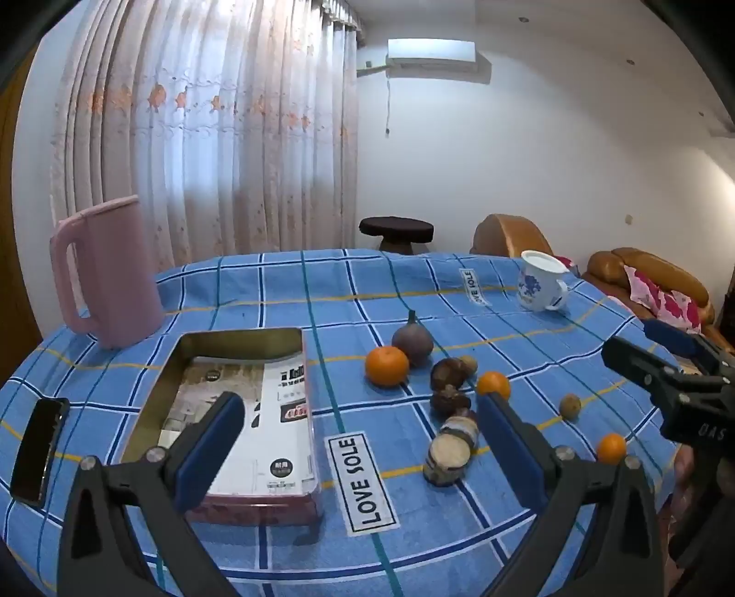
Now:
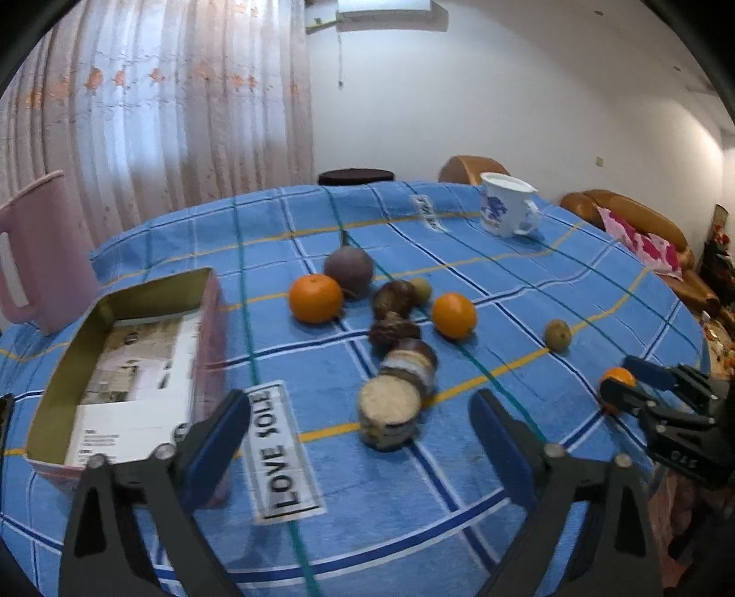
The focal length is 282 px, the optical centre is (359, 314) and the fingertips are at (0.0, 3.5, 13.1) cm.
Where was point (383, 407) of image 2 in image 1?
[446, 456]
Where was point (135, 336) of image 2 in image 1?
[216, 374]
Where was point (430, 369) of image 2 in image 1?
[477, 431]
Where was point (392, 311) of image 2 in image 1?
[449, 384]
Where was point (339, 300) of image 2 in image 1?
[406, 370]
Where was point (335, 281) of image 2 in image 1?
[404, 354]
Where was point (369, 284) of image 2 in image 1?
[427, 356]
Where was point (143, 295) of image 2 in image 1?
[228, 340]
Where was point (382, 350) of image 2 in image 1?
[441, 413]
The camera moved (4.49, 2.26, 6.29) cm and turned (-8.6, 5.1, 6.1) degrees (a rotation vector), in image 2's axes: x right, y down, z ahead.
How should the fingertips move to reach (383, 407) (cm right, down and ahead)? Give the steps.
Match in image 1: (446, 456)
Lens distortion: too large to triangulate
Estimated depth ≈ 13.9 cm
Right of the camera ≈ 1.2 cm
Down from the camera ≈ 4.8 cm
Offset = (right, down, depth) - fingertips = (1.2, 4.8, 13.9) - (0.0, 3.5, 13.1) = (1.2, 1.3, 0.8) cm
If I closed now, would that point be between the fingertips? maybe
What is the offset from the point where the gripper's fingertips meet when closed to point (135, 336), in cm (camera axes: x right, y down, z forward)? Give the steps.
Match in image 1: (216, 374)
Lens distortion: too large to triangulate
Estimated depth ≈ 21.8 cm
Right of the camera ≈ -22.8 cm
Down from the camera ≈ 2.3 cm
Offset = (right, down, depth) - fingertips = (-22.8, 2.3, 21.8) - (0.0, 3.5, 13.1) = (-22.8, -1.2, 8.7) cm
If I closed now, would that point be between the fingertips? no
